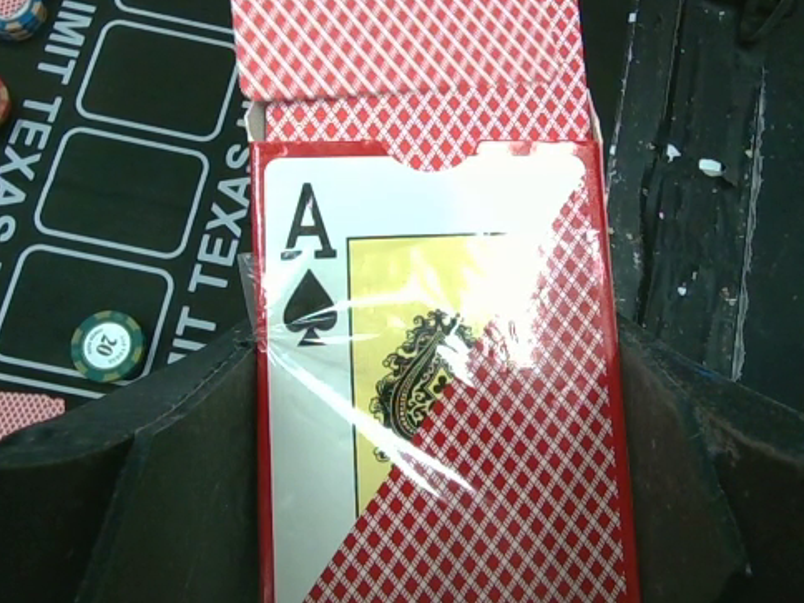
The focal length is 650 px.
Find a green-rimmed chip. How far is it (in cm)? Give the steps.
Position in the image: (107, 341)
Endpoints: (72, 346), (143, 346)
Span in the image = 143 - 72 = 71 px
Physical span ≈ 4.0 cm
Distance from the camera = focal length * physical span / span in the image = 650 * 4.0 / 71 = 36.6 cm
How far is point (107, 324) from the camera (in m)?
0.374
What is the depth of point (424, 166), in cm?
11.9
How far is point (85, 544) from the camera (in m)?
0.063
